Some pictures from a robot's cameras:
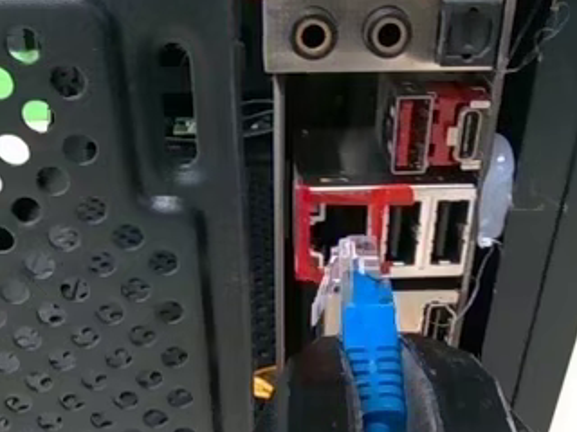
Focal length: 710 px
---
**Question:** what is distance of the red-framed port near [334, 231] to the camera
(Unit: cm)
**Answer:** Around 12 centimeters.

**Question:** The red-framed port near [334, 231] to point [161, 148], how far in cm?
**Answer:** They're about 3 centimeters apart.

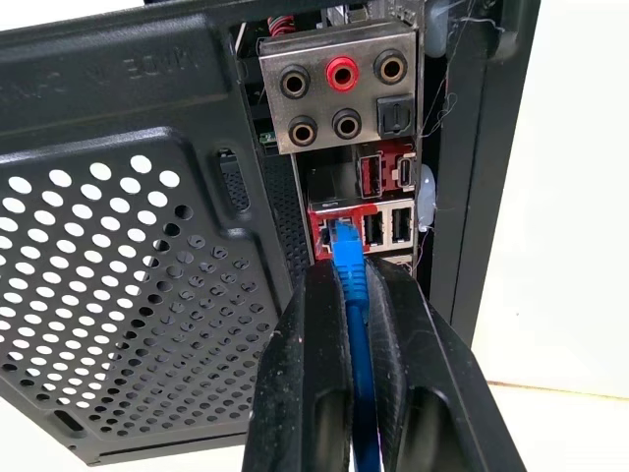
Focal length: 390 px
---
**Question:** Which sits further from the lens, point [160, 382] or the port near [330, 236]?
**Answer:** The more distant is point [160, 382].

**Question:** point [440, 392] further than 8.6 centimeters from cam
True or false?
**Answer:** false

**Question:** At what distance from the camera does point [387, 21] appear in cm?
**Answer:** Close to 9 centimeters.

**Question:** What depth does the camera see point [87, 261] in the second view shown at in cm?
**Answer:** That's 11 centimeters.

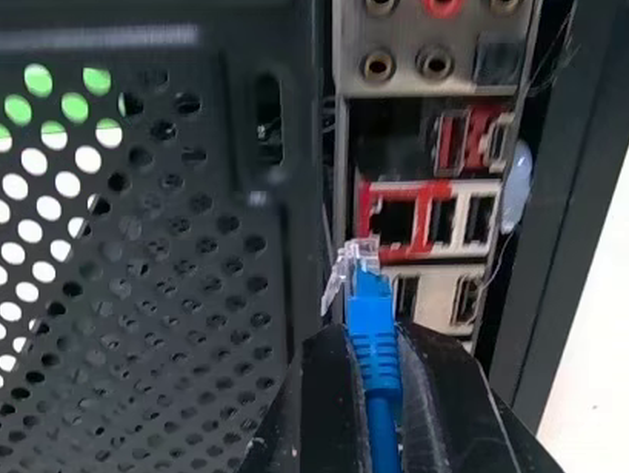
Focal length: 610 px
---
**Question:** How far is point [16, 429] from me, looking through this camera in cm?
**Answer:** Approximately 14 centimeters.

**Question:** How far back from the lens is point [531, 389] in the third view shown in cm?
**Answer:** Estimated at 18 centimeters.

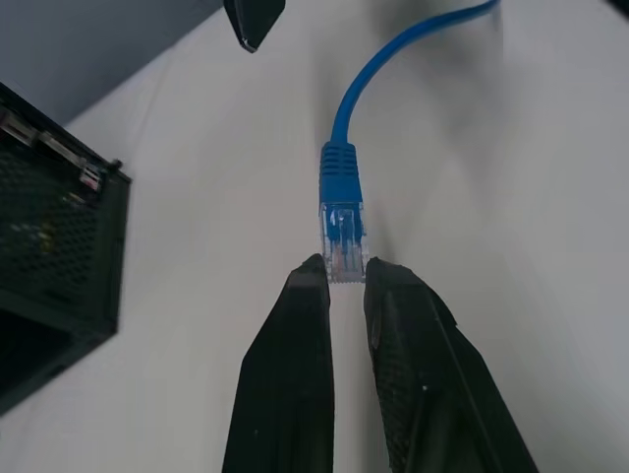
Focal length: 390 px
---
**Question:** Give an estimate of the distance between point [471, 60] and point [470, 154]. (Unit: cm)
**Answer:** Best guess: 6 centimeters.

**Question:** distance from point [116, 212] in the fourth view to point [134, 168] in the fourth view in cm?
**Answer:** Just about 8 centimeters.

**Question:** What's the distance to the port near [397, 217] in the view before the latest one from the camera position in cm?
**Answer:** Looks like 13 centimeters.

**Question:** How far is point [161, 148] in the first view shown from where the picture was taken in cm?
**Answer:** Looks like 11 centimeters.

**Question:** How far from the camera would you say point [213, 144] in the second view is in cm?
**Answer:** It's about 9 centimeters away.

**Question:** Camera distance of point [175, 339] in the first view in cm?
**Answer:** About 12 centimeters.

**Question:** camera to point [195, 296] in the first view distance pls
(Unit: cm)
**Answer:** Around 11 centimeters.

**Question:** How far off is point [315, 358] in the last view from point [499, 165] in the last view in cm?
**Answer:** I'd say 14 centimeters.

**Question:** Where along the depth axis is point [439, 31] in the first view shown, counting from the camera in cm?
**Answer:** Roughly 10 centimeters.

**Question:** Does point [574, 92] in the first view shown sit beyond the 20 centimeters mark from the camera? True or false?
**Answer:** false

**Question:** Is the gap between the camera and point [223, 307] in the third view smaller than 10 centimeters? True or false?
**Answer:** false

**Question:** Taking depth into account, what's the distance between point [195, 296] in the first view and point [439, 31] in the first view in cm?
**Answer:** It comes to 5 centimeters.

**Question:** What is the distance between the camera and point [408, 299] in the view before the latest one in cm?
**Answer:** About 14 centimeters from the camera.

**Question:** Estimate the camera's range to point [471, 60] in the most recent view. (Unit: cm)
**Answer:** Roughly 21 centimeters from the viewpoint.

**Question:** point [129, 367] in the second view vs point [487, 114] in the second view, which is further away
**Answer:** It's point [129, 367] in the second view.

